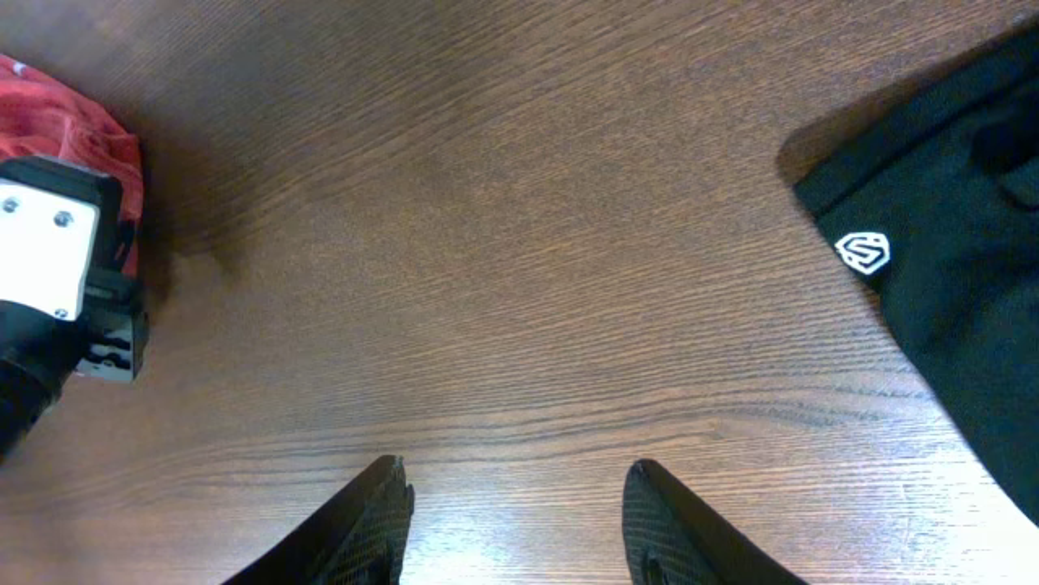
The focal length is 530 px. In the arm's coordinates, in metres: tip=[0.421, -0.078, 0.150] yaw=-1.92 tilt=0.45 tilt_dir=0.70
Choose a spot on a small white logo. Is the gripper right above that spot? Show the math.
Small white logo: at (864, 249)
Going straight down, the gripper lands at: (652, 302)
Gap right in the image ~ 0.076 m
Gap up in the image ~ 0.031 m
Image right, in the arm's axes = (cos(yaw), sin(yaw)) = (cos(-1.92), sin(-1.92)) = (-0.342, -0.940)
Image up, in the arm's axes = (-sin(yaw), cos(yaw)) = (0.940, -0.342)
Move = gap right * image right + gap up * image up = 0.076 * (-0.342, -0.940) + 0.031 * (0.940, -0.342) = (0.003, -0.082) m
Goal = tip + move = (0.421, -0.078) + (0.003, -0.082) = (0.424, -0.160) m
Length of the move = sqrt(0.003**2 + (-0.082)**2) = 0.082 m
Lined up (within 0.02 m)? 0.082 >= 0.02, so no
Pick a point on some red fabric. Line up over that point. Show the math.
Red fabric: at (56, 124)
Going straight down, the gripper lands at: (652, 302)
Gap right in the image ~ -0.380 m
Gap up in the image ~ 0.087 m
Image right, in the arm's axes = (cos(yaw), sin(yaw)) = (cos(-1.92), sin(-1.92)) = (-0.342, -0.940)
Image up, in the arm's axes = (-sin(yaw), cos(yaw)) = (0.940, -0.342)
Move = gap right * image right + gap up * image up = -0.380 * (-0.342, -0.940) + 0.087 * (0.940, -0.342) = (0.212, 0.327) m
Goal = tip + move = (0.421, -0.078) + (0.212, 0.327) = (0.633, 0.249) m
Length of the move = sqrt(0.212**2 + 0.327**2) = 0.390 m
Lined up before the move (within 0.02 m)? 0.390 >= 0.02, so no
